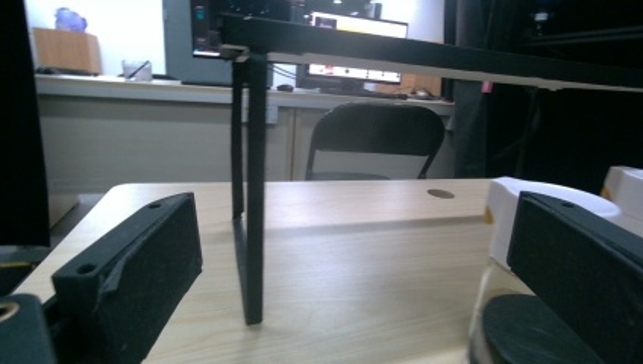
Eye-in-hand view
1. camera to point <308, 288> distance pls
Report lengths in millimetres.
Around 307 millimetres
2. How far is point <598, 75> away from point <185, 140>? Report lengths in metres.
Around 1.49 metres
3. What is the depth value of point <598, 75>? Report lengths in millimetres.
Around 277 millimetres
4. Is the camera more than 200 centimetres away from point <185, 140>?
No
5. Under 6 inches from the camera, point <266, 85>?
No
